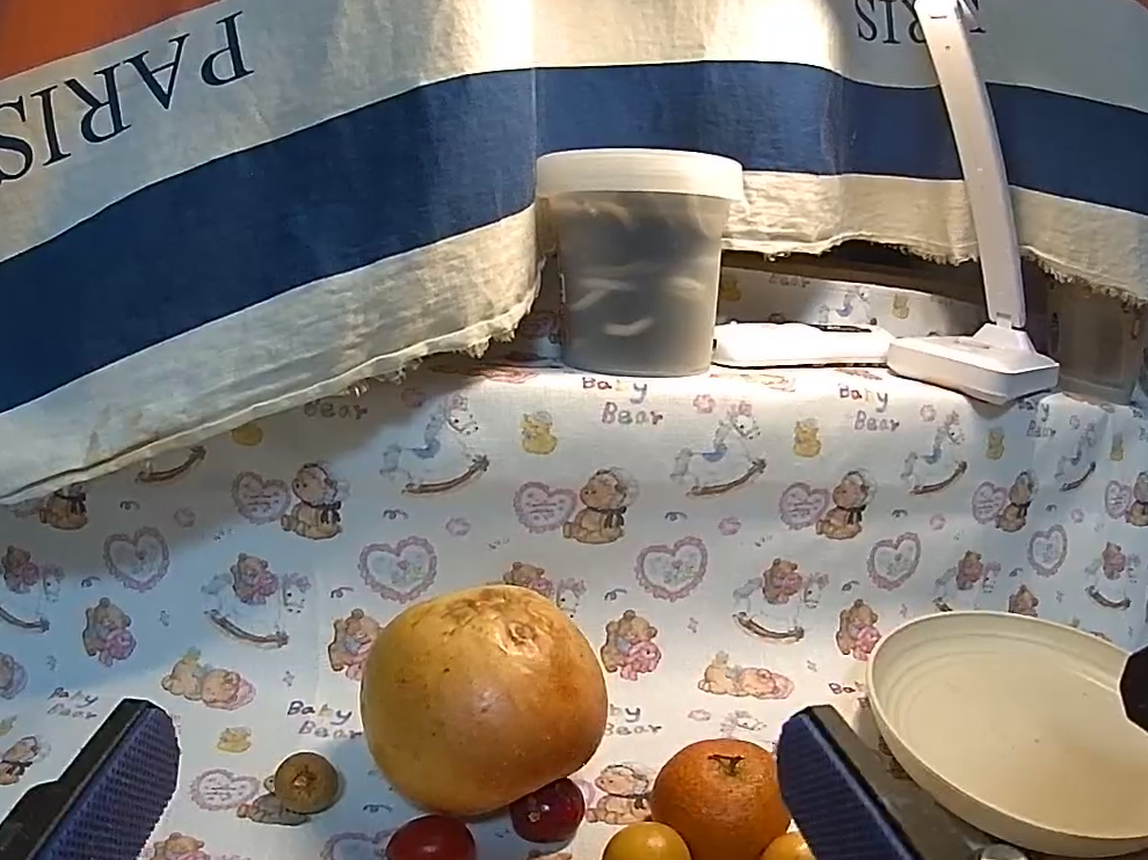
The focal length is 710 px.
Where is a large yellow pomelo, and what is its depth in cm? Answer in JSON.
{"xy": [482, 701], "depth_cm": 20.8}
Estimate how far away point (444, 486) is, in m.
0.32
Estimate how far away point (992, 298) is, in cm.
35.5
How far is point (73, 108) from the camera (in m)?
0.23
